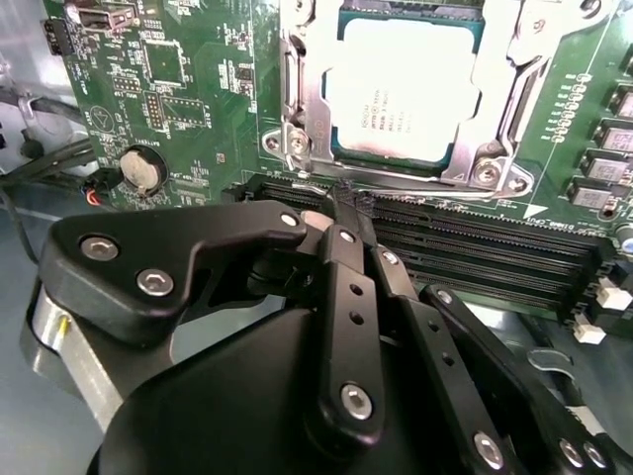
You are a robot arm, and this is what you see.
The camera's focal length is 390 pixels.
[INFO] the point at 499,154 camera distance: 0.134 m
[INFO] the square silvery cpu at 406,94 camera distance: 0.126 m
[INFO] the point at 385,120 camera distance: 0.133 m
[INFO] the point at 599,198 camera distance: 0.128 m
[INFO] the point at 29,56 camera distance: 0.187 m
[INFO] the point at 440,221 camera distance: 0.157 m
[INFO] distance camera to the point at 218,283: 0.098 m
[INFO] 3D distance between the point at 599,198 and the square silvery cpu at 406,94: 0.072 m
